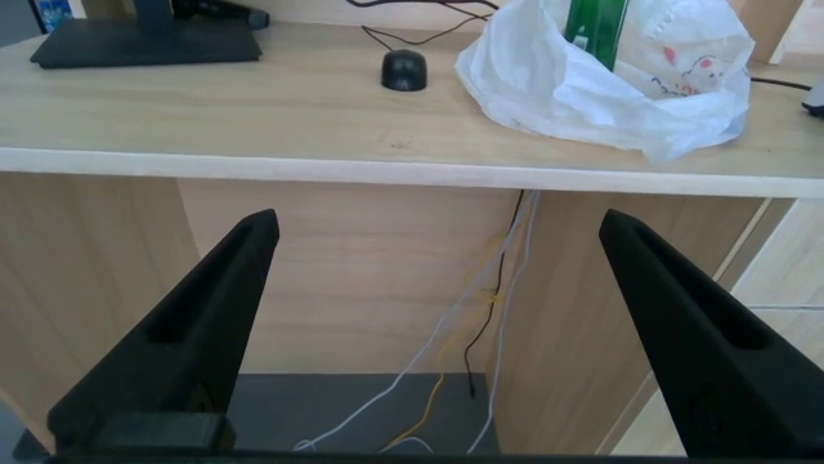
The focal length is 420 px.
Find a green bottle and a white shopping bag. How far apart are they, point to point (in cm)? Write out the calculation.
Green bottle: at (587, 23), depth ≈ 42.6 cm
White shopping bag: at (664, 107), depth ≈ 31.4 cm
Gap in the image plane ≈ 12.2 cm
Depth gap = 42.6 − 31.4 = 11.2 cm
Total distance = √(gap in the image plane² + depth gap²) = √(12.2² + 11.2²) = 16.6 cm
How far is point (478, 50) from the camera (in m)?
0.419
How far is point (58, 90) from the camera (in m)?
0.395
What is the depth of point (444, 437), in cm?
107.7
